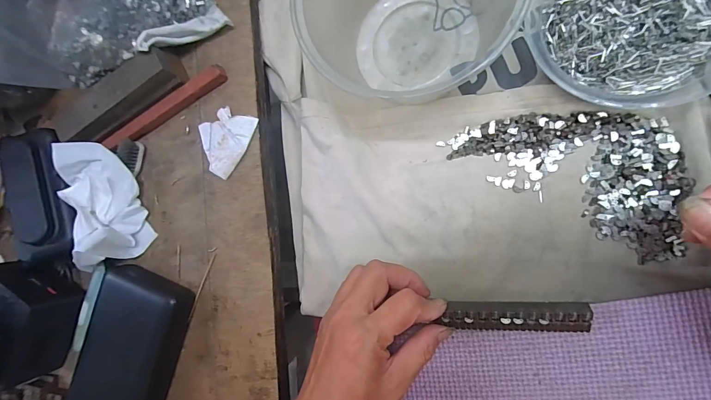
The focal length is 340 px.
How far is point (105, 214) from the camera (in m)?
0.254
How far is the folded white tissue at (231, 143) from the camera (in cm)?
27.3
